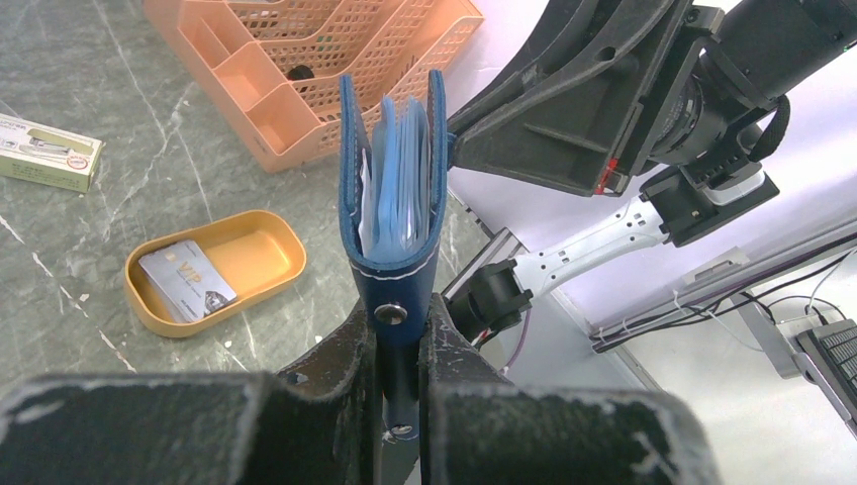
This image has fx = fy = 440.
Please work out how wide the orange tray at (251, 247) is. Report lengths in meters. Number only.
0.109
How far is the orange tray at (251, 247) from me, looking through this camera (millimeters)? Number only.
553
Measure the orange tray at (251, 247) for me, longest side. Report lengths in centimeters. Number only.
19.7
